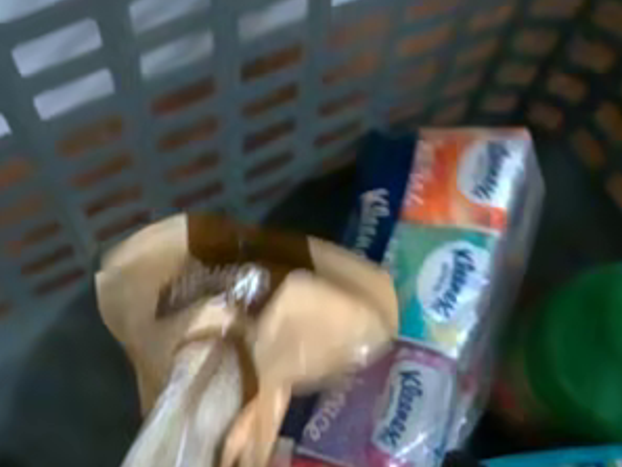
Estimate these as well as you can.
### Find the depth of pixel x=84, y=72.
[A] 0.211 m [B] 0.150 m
[A]

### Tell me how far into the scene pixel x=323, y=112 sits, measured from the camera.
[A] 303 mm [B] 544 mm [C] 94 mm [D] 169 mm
[A]

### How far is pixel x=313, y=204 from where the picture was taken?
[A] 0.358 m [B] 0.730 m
[A]

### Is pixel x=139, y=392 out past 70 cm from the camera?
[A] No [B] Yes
[A]

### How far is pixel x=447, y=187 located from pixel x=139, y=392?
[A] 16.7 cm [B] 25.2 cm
[A]

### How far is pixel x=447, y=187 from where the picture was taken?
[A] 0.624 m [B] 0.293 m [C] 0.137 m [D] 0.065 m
[B]

